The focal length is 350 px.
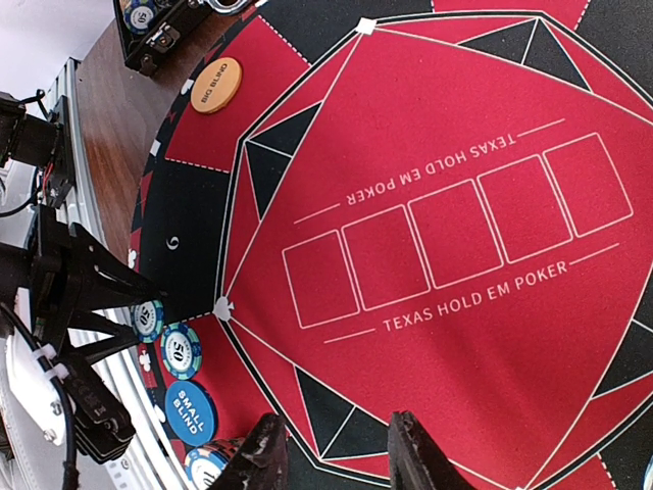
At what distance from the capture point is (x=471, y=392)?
0.145 m

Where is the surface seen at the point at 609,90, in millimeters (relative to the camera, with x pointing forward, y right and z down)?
(132, 150, -82)

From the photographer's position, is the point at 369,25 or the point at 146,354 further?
the point at 146,354

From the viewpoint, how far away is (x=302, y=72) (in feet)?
0.684

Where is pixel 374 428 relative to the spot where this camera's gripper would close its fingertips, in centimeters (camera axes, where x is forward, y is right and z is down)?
(6.8, 2.1, 4.1)

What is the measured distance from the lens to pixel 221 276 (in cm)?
21.0

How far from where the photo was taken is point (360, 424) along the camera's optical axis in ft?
0.536

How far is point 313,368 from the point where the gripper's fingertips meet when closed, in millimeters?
88

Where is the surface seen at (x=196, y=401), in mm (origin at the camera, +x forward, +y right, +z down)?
(203, -90, 106)

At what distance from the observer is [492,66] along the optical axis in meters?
0.161

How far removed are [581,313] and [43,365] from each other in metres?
0.245

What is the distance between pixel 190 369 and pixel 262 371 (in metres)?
0.058

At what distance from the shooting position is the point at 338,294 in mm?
179

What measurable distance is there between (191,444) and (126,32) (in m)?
0.400

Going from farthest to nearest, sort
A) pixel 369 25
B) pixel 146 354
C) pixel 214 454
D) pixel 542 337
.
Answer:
pixel 146 354 → pixel 369 25 → pixel 214 454 → pixel 542 337

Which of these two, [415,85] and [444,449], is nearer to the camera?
[444,449]

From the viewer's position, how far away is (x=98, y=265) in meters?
0.196

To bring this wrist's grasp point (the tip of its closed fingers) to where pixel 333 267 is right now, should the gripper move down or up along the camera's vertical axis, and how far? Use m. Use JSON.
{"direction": "up", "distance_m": 0.041}

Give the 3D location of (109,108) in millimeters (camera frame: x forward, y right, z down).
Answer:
(317, -249, -150)

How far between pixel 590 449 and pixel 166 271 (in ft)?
0.930

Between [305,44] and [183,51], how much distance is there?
0.468 ft

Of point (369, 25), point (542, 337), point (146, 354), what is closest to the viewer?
point (542, 337)

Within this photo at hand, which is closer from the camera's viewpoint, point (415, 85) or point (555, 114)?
point (555, 114)

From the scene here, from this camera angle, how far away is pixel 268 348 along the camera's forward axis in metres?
0.190

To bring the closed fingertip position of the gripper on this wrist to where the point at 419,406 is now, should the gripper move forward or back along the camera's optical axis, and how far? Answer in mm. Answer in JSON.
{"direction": "forward", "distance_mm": 62}

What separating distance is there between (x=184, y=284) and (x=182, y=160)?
0.305 feet

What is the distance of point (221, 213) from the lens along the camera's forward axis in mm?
217
